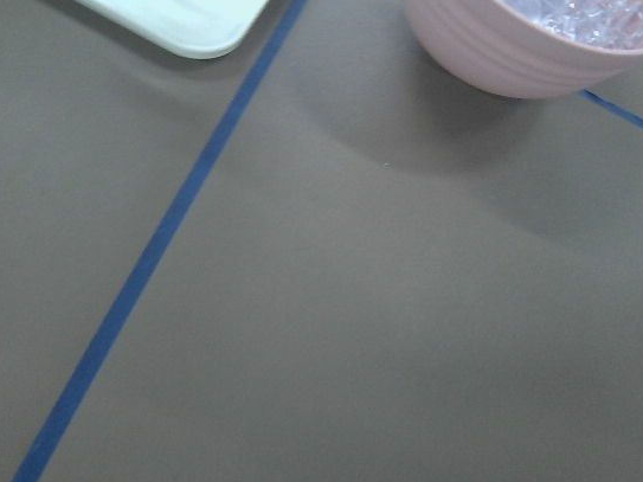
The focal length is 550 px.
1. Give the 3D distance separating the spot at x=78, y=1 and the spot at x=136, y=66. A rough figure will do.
6 centimeters
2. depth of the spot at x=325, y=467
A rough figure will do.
27 centimeters
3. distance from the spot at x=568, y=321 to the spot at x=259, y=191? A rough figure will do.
21 centimeters
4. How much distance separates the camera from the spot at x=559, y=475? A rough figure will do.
31 centimeters
